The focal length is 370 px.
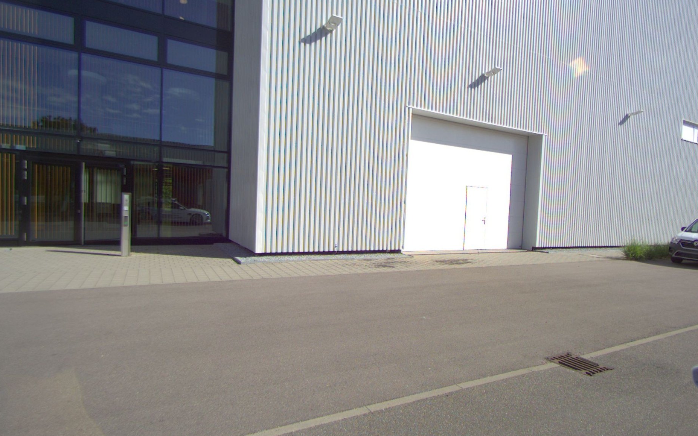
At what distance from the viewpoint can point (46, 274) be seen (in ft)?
21.3

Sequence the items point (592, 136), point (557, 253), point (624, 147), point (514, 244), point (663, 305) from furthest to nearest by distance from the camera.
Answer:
point (624, 147) > point (592, 136) > point (514, 244) > point (557, 253) > point (663, 305)

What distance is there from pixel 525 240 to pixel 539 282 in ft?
24.1

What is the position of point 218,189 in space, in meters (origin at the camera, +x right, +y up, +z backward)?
(-4.44, 0.93, -12.62)

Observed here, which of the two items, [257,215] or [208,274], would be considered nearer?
[208,274]

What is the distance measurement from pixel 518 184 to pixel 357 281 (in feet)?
34.2

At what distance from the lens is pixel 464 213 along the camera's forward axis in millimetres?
13652

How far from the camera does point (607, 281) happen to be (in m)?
8.63

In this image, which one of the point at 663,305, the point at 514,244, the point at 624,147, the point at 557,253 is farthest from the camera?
the point at 624,147

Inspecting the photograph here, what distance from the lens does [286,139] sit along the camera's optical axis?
9552 mm

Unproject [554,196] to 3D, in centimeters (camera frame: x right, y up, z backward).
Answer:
(835, 84, -1505)

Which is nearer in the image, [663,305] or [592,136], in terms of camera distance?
[663,305]

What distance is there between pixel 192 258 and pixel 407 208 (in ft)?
22.3

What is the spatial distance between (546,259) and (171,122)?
12559 mm

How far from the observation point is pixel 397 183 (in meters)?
11.3

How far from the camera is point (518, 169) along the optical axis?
15.0m

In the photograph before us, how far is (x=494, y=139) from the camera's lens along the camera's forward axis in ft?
46.6

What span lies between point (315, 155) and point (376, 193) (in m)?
2.19

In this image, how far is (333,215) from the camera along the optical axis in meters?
10.4

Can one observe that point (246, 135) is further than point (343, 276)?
Yes

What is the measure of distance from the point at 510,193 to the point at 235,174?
10505 mm

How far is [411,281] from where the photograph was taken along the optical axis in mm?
7547

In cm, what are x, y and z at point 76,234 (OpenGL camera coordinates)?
(-789, -46, -1075)
